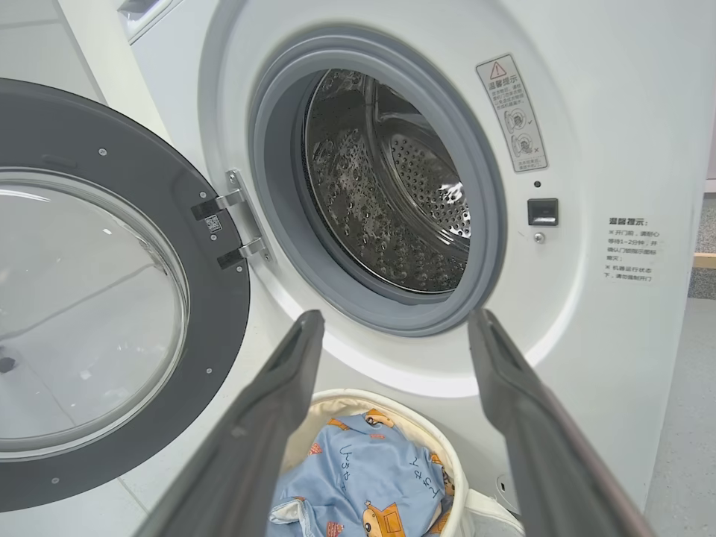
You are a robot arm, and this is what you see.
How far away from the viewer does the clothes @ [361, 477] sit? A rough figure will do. Roughly 18 in.
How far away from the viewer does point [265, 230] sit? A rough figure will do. Roughly 22 in.
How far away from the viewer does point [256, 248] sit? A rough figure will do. Roughly 22 in.
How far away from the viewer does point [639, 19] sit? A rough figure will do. Roughly 7 in.
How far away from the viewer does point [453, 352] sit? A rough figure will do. Roughly 17 in.
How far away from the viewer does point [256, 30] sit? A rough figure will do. Roughly 14 in.
